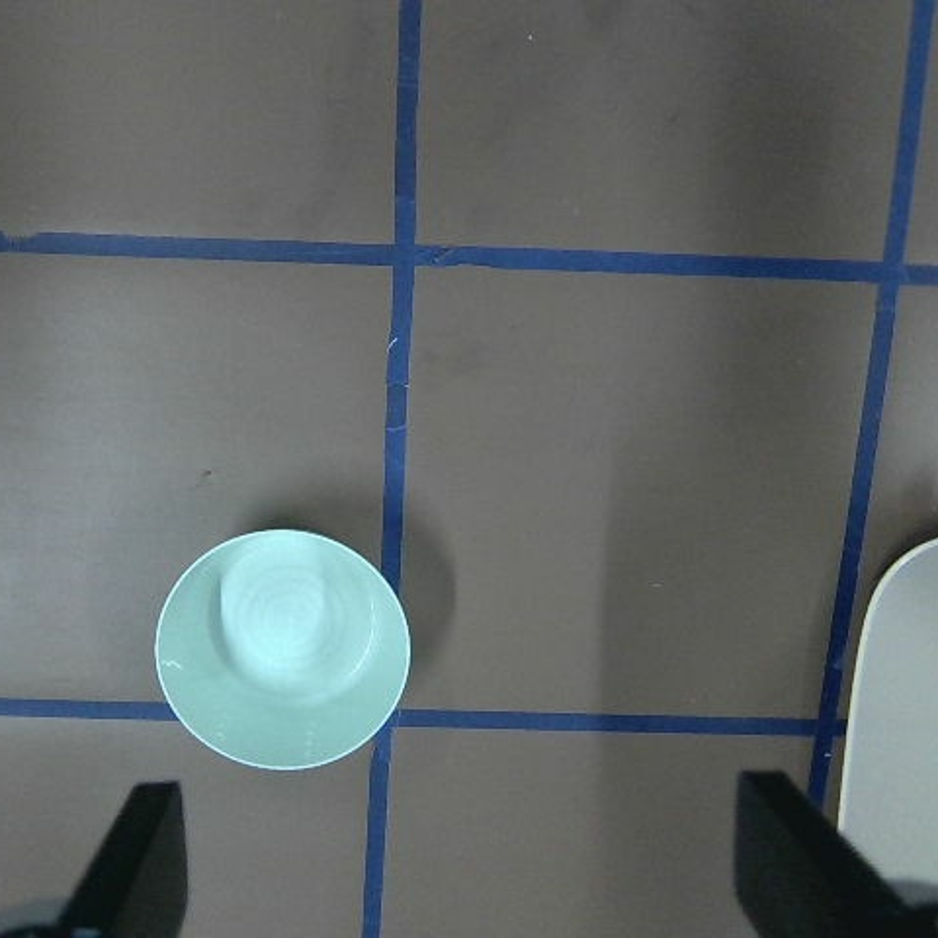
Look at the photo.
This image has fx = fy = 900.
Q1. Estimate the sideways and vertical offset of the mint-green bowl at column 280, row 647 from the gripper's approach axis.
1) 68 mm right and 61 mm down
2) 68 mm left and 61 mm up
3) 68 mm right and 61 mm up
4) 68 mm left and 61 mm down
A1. 4

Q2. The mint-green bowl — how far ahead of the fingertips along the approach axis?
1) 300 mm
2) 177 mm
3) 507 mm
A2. 1

